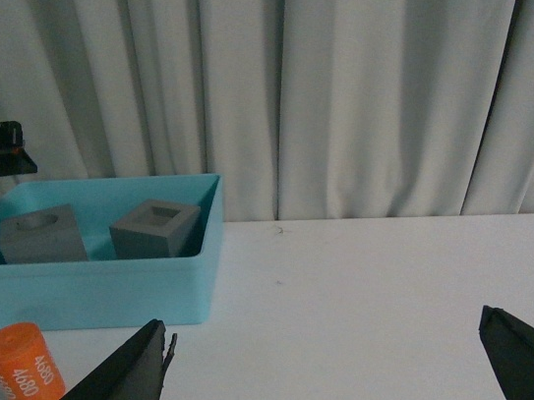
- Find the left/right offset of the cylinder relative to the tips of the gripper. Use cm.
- 23.0 cm left.
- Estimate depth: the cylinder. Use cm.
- 33.8 cm.
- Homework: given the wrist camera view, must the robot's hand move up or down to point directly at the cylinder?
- Down.
